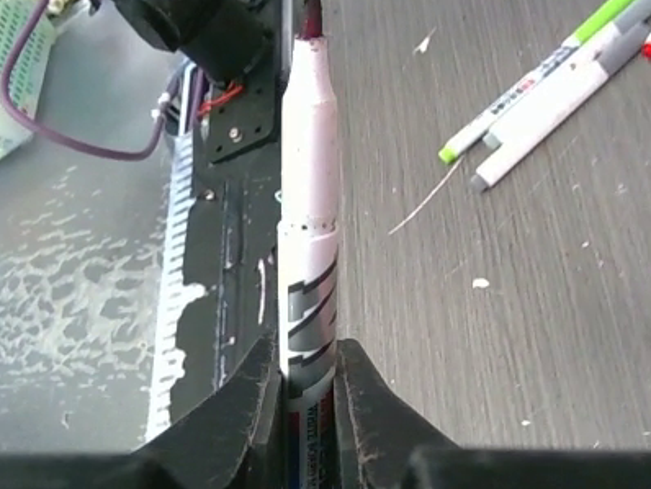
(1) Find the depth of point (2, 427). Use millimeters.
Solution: 548 mm
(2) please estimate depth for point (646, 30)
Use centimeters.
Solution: 34.9 cm
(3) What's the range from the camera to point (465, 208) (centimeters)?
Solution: 37.7 cm
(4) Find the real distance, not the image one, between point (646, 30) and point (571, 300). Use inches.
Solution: 6.1 in
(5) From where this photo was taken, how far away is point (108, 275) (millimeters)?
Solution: 551 mm
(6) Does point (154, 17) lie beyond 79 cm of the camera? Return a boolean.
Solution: false
